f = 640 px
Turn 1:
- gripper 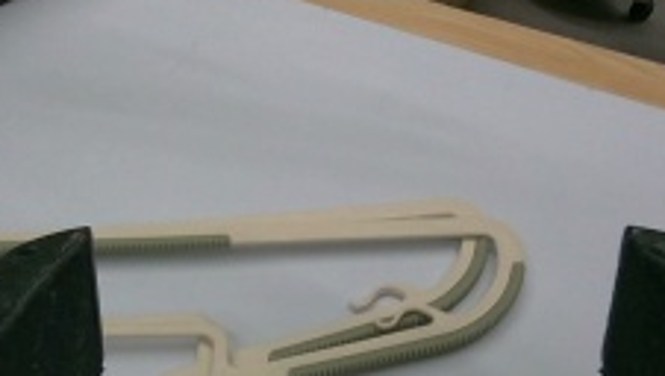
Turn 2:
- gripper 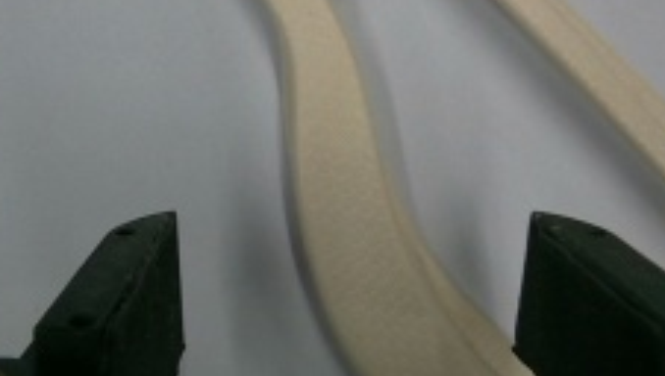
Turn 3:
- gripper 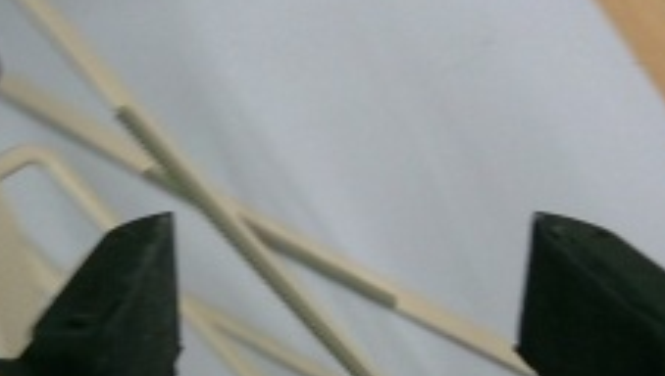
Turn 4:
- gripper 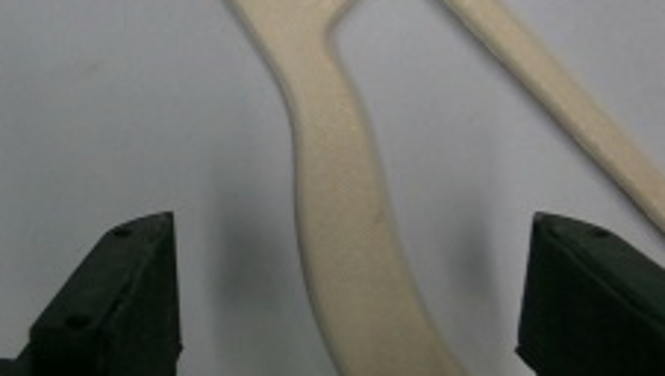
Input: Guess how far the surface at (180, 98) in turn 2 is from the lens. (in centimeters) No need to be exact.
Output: 12 cm, roughly.
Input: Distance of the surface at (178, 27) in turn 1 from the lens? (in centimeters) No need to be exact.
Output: 46 cm.
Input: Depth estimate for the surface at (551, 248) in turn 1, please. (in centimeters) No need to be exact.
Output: The surface at (551, 248) in turn 1 sits about 31 cm away.
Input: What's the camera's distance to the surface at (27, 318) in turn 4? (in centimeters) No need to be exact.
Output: It's about 11 cm away.
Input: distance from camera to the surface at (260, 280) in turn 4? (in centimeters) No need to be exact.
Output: Roughly 11 cm from the viewpoint.
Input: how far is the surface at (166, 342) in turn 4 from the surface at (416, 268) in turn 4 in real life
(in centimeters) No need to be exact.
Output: roughly 5 cm
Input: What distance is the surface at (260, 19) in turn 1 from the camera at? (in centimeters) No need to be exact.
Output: 48 cm from the camera.
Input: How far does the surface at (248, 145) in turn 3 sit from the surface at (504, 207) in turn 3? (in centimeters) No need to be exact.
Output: Close to 15 cm.
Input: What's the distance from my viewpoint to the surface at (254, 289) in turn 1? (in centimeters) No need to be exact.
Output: Somewhere near 28 cm.
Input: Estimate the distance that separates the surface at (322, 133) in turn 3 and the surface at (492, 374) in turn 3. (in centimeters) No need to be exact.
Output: My estimate is 16 cm.
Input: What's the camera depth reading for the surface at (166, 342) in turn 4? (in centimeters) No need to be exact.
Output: The surface at (166, 342) in turn 4 sits about 8 cm away.
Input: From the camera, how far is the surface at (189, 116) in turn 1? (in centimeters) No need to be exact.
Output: The camera is 38 cm from the surface at (189, 116) in turn 1.
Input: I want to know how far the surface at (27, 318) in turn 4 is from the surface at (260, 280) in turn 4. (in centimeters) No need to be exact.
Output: roughly 4 cm
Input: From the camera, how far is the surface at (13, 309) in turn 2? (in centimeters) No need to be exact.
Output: Somewhere near 11 cm.
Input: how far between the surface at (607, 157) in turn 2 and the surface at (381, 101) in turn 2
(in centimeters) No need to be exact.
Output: Estimated: 4 cm.
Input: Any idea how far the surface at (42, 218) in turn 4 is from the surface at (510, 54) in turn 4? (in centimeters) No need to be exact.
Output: Just about 9 cm.
